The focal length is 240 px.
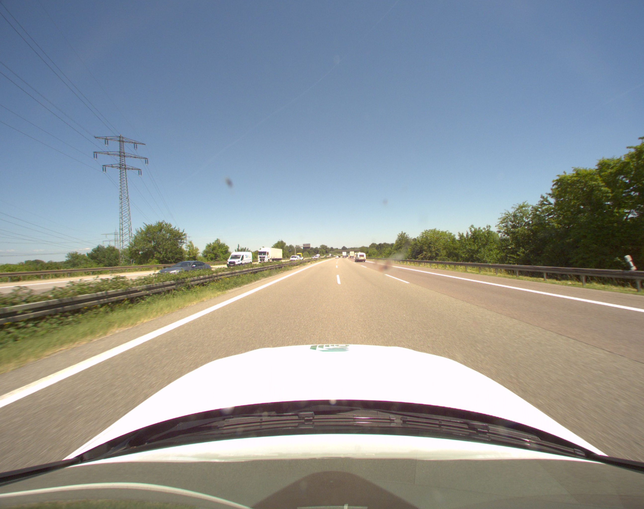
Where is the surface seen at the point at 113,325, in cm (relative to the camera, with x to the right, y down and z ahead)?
(-477, 160, 539)

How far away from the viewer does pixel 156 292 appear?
817 centimetres

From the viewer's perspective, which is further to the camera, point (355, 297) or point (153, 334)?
point (355, 297)

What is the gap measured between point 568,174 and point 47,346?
895 inches

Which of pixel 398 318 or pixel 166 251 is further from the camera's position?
pixel 166 251

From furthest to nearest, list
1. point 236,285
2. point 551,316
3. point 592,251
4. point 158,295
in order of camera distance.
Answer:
point 592,251 → point 236,285 → point 158,295 → point 551,316

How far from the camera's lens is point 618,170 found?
12849mm

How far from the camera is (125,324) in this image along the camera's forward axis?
18.3 feet

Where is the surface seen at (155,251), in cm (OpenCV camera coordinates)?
(-2868, -29, 4036)

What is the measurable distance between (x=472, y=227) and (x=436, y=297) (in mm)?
24982

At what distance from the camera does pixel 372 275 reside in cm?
1851

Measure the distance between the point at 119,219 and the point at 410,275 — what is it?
7117cm

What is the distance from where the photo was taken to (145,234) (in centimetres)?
4033

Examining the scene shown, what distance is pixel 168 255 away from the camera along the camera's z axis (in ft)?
132

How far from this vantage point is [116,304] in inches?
265

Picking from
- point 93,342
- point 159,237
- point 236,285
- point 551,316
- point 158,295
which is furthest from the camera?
point 159,237

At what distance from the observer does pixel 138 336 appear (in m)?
4.80

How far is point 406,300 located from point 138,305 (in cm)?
832

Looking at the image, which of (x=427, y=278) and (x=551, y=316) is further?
(x=427, y=278)

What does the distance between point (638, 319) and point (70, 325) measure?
1225cm

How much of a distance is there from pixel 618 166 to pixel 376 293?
15160mm

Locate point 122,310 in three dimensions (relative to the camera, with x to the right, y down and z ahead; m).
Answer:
(-5.51, 1.53, 6.51)

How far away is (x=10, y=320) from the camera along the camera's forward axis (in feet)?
14.7
